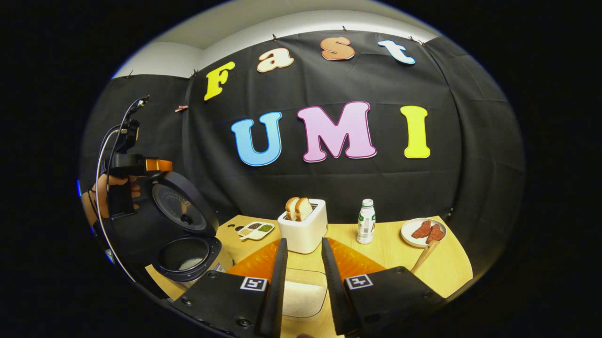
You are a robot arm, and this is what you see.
[request] Estimate depth: the small bottle located at (366, 221). Answer in a sentence.
[reply] From the lens, the small bottle located at (366, 221) is about 467 millimetres away.
[request] The white toaster located at (304, 225) is how far from the camera? Answer in a sentence.
[reply] The white toaster located at (304, 225) sits 457 millimetres from the camera.
[request] how far apart the small bottle located at (366, 221) and the white toaster located at (304, 225)
Answer in a sentence.
[reply] Between the small bottle located at (366, 221) and the white toaster located at (304, 225), the distance is 212 millimetres.
[request] Guess how far the spot at pixel (269, 175) is from the lens. Answer in a sentence.
[reply] The spot at pixel (269, 175) is at a depth of 822 millimetres.
[request] the spot at pixel (384, 237) or the spot at pixel (237, 237) nearer to camera
Answer in a sentence.
[reply] Of the spot at pixel (237, 237) and the spot at pixel (384, 237), the one nearer the lens is the spot at pixel (384, 237).
[request] From this vantage point, how far off is the spot at pixel (283, 116)? Answer in a sentence.
[reply] In this image, the depth of the spot at pixel (283, 116) is roughly 743 millimetres.
[request] The spot at pixel (263, 237) — depth? Answer in a sentence.
[reply] From the lens, the spot at pixel (263, 237) is about 594 millimetres away.
